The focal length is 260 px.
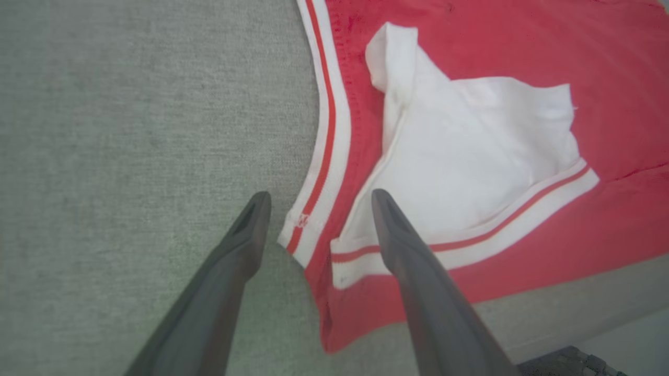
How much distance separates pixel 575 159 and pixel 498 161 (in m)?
0.06

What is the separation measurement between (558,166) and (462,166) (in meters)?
0.07

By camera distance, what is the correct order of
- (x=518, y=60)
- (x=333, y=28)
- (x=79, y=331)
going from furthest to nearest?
(x=518, y=60) → (x=333, y=28) → (x=79, y=331)

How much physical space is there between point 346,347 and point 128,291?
9.4 centimetres

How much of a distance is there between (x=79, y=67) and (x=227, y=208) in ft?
0.32

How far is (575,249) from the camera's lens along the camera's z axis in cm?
14.9

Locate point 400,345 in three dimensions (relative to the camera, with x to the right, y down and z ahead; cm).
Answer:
(3.2, 8.0, 12.2)

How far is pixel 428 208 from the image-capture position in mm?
130

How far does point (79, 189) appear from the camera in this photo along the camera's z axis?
0.10m

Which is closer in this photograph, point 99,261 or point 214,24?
point 99,261

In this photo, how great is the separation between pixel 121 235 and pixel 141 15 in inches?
4.36

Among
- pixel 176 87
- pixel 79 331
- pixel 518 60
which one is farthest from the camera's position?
pixel 518 60

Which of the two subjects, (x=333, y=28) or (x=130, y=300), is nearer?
(x=130, y=300)

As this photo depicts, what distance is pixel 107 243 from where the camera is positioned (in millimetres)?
99

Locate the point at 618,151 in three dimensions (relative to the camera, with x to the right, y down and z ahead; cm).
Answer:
(20.7, -2.1, 17.5)

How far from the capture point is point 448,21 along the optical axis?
16.3 centimetres

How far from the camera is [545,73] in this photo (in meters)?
0.18

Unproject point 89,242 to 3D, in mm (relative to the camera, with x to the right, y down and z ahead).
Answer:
(-97, 25, 98)

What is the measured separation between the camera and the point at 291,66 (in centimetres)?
13.6

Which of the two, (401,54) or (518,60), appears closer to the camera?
(401,54)

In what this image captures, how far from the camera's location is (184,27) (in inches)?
5.07

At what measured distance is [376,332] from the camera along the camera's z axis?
119mm

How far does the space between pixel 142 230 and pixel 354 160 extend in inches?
3.83
